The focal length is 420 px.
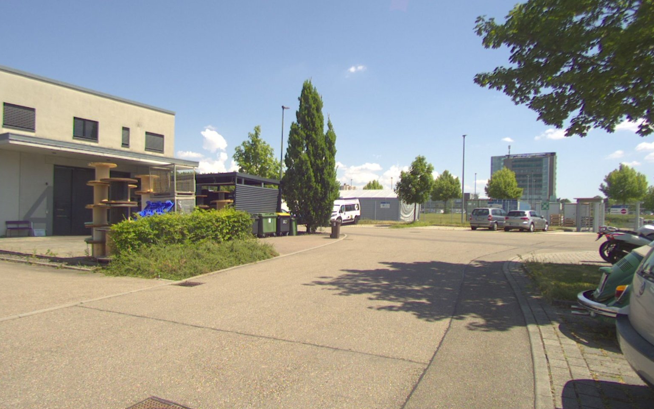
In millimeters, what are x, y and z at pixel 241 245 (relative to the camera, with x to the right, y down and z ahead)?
(-2721, 1255, 13141)

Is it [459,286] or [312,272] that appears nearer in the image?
[459,286]

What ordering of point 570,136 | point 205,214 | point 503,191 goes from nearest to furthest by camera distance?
point 570,136 < point 205,214 < point 503,191

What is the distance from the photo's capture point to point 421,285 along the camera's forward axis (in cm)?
875

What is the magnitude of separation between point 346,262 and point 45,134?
21.0 m

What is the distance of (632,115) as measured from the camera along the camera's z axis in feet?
35.9

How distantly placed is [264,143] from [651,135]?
87.3 ft

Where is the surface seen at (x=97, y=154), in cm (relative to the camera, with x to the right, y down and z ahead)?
(-1321, -282, 2334)

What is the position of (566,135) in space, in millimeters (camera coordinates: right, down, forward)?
(5916, -1666, 11136)

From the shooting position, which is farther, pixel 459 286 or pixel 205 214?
pixel 205 214

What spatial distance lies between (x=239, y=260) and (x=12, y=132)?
19101mm

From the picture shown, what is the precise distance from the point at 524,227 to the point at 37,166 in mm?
30256

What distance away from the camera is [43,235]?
2339 centimetres

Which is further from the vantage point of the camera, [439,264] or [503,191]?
[503,191]

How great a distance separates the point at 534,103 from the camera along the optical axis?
10.9 meters

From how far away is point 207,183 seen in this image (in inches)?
1031

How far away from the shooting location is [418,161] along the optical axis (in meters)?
38.2

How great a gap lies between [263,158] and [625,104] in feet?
82.0

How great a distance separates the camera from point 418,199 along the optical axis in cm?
3741

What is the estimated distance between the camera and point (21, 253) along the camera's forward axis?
1433 centimetres

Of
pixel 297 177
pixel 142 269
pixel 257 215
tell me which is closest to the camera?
pixel 142 269

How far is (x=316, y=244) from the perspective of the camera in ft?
63.4

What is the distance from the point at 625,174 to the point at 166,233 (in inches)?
3221
